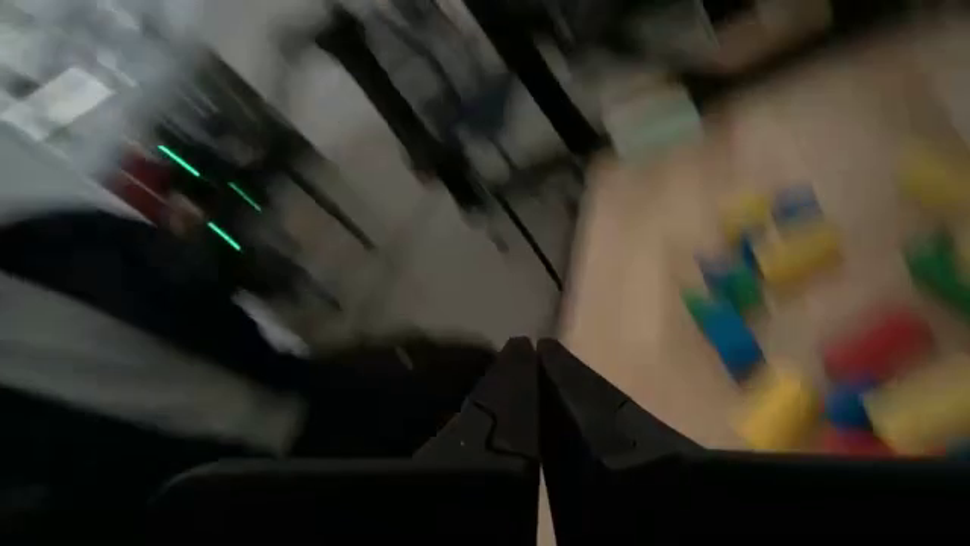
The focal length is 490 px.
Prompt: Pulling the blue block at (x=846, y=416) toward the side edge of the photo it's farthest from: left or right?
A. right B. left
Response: B.

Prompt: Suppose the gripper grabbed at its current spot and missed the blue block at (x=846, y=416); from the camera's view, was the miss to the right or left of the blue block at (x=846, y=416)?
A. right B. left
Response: B.

